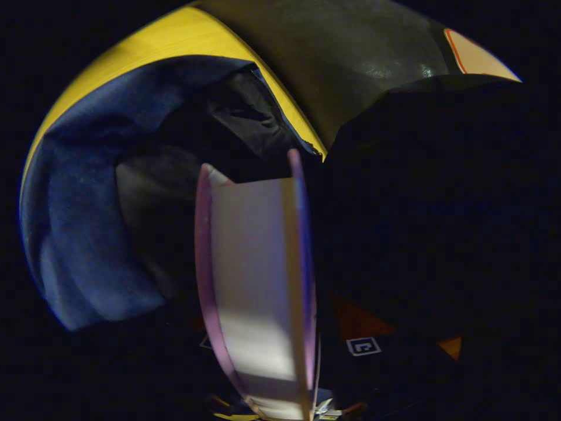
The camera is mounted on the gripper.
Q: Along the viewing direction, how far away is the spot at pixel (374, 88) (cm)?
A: About 23 cm
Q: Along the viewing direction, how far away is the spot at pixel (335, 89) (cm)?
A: About 27 cm
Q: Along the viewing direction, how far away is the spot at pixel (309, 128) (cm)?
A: About 40 cm
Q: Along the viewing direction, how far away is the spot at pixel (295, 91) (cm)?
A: About 31 cm
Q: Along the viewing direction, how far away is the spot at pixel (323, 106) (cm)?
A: About 33 cm
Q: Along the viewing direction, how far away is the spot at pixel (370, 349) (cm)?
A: About 5 cm
